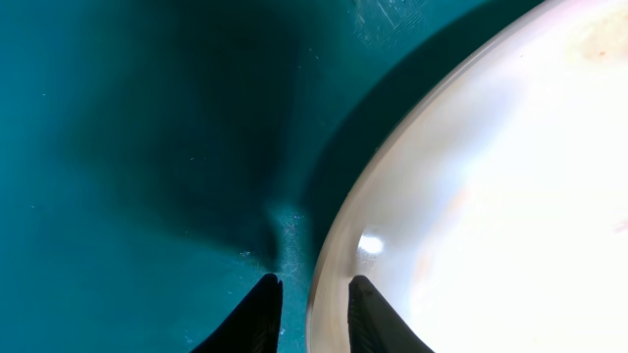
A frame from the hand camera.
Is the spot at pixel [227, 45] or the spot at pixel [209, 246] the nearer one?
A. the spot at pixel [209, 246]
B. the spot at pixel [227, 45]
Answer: B.
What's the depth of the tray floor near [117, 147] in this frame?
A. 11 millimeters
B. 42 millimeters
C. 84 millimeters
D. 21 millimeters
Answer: C.
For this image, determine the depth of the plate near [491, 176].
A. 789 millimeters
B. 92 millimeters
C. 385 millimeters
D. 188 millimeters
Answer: B.
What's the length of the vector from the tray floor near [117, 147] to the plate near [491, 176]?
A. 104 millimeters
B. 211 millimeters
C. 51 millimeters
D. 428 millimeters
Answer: A.
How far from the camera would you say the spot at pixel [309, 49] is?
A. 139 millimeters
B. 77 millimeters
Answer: B.
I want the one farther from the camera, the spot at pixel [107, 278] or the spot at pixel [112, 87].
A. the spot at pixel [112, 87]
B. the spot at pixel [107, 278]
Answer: B.
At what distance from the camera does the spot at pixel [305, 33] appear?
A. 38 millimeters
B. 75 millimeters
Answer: B.
